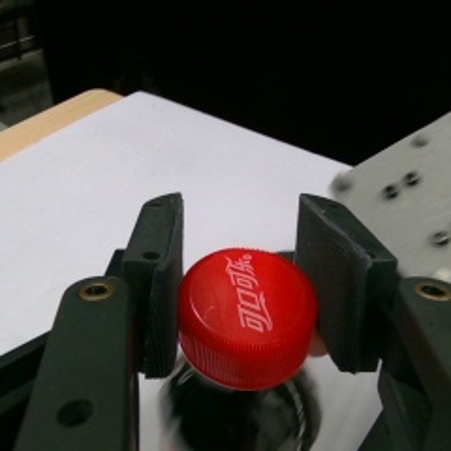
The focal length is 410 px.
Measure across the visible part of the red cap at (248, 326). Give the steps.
True size ≈ 3.5 cm
Edges: (248, 248), (248, 389)
Apparent size = 389 − 248 = 141 px
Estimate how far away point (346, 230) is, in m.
0.090
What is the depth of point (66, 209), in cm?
43.5
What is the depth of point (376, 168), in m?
0.128
